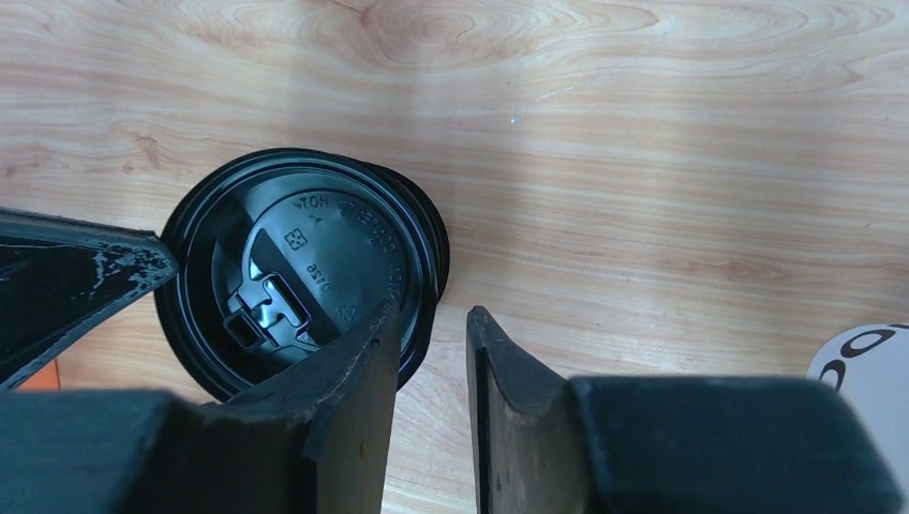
[request] Approach-axis distance from fingertips to the black lid, please. Tell me briefly.
[reply] Estimated 2.7 cm.
[request] quick check: the black lid left or right of the tool tip
Answer in a sentence.
[reply] That's left.
